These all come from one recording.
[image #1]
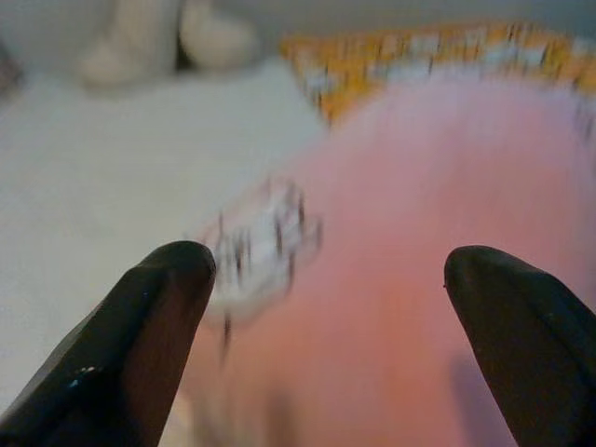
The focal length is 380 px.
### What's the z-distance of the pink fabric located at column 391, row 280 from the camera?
Roughly 16.4 centimetres.

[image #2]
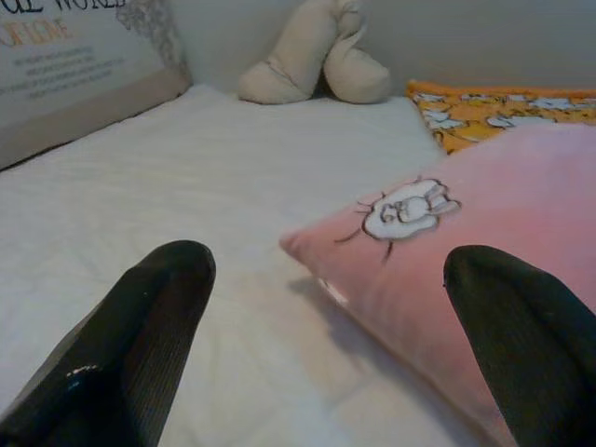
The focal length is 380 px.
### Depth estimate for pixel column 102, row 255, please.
It's about 45.3 centimetres away.

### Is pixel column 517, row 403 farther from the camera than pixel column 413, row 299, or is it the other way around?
Pixel column 413, row 299, I'd say.

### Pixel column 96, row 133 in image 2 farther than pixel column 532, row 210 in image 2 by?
62.1 centimetres, approximately.

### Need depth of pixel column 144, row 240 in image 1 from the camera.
I'd estimate 43.2 centimetres.

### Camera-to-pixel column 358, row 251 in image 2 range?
Roughly 28.4 centimetres.

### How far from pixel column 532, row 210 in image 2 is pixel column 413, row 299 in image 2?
roughly 10.7 centimetres

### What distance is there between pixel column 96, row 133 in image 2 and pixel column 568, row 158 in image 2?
roughly 92.0 centimetres

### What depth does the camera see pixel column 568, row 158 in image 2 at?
It's about 30.4 centimetres away.

